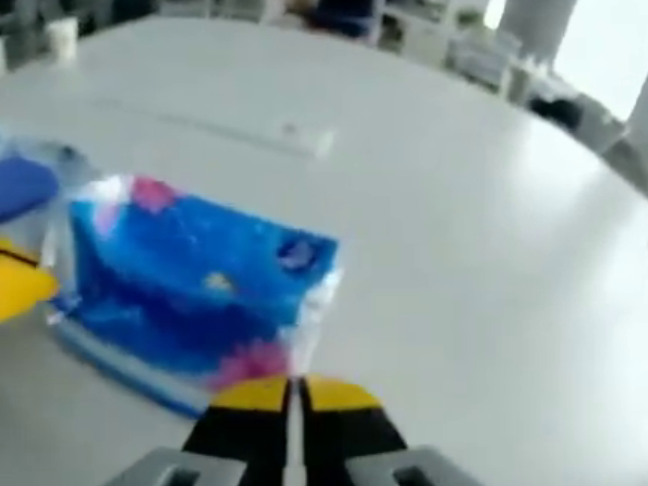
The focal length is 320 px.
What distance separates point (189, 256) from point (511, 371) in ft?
0.665

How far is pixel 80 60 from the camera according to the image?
0.398 metres

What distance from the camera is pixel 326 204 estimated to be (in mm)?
234

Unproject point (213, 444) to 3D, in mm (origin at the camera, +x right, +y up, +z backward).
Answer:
(-25, -48, -61)

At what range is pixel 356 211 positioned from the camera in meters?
0.235

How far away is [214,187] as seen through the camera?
0.727 ft

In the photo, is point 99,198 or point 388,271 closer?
point 99,198

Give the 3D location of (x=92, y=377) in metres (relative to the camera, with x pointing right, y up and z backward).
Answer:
(-0.110, -0.068, -0.114)

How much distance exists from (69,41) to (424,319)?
763 millimetres

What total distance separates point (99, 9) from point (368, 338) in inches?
162.20

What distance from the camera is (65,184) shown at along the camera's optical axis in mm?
180

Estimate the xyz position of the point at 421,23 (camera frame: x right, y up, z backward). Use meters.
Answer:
(0.907, 1.891, -2.198)

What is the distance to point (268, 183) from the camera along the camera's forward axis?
0.236m

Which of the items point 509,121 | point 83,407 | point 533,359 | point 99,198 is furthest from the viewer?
point 509,121

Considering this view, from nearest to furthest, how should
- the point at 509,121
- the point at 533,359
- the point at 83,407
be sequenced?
the point at 83,407 < the point at 533,359 < the point at 509,121

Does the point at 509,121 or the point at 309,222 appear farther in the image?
the point at 509,121

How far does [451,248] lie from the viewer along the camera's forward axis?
230mm

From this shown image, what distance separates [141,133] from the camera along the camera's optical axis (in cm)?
25.3

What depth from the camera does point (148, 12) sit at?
232.8 centimetres

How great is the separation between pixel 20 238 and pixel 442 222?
31.7 centimetres

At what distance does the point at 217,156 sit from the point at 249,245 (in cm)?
13.0

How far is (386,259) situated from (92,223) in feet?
0.585

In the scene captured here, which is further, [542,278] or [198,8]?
[198,8]
